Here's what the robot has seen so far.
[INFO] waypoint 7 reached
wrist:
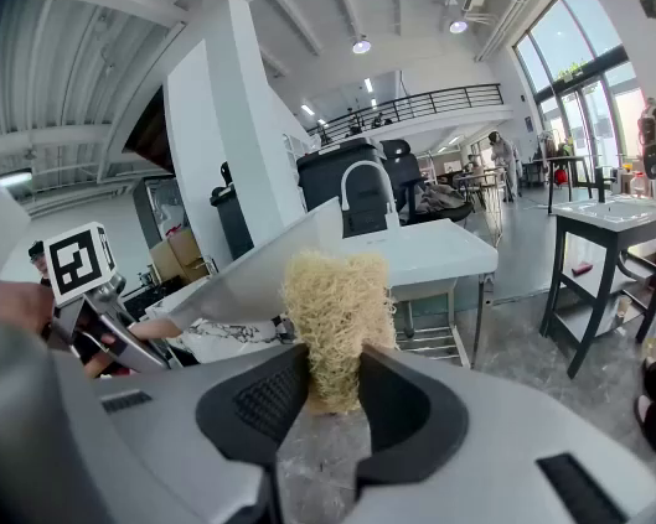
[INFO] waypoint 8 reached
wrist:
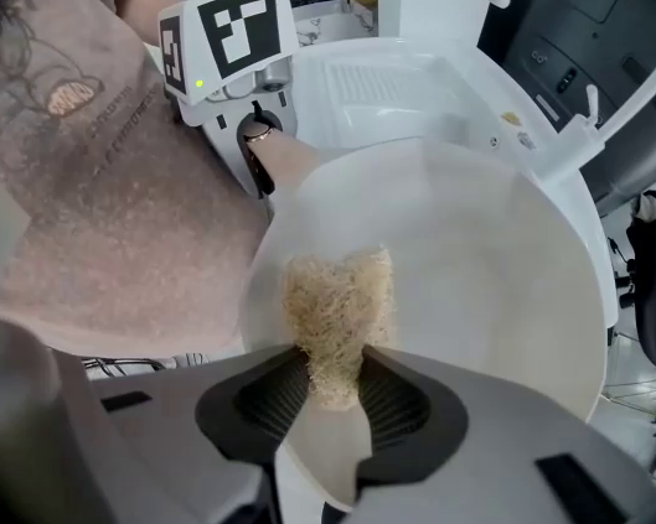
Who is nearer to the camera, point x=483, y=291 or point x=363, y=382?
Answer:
point x=363, y=382
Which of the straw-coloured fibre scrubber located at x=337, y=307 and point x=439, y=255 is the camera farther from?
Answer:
point x=439, y=255
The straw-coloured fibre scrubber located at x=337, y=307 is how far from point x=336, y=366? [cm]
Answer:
about 3.5 centimeters
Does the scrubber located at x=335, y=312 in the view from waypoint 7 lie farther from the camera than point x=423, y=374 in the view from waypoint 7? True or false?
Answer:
true
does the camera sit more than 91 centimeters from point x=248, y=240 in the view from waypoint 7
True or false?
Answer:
true
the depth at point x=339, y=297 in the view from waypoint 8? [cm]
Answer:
about 8.9 centimeters
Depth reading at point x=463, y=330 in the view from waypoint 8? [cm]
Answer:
about 16.9 centimeters
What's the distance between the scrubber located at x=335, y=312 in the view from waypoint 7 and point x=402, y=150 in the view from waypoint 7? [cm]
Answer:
about 190.3 centimeters
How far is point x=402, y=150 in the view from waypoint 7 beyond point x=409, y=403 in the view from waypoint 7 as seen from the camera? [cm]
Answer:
about 144.8 centimeters
